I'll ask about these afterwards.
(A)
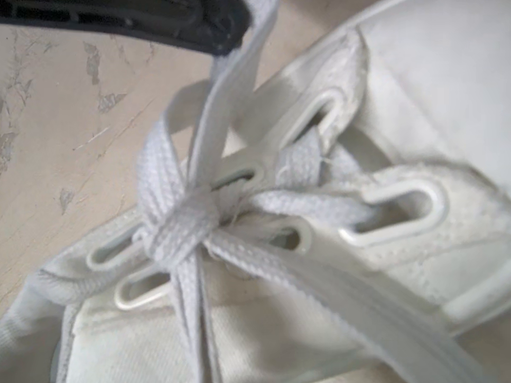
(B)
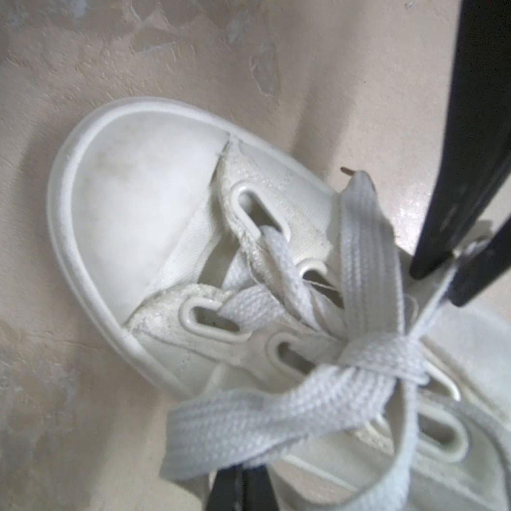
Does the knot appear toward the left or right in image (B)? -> right
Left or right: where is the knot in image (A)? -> left
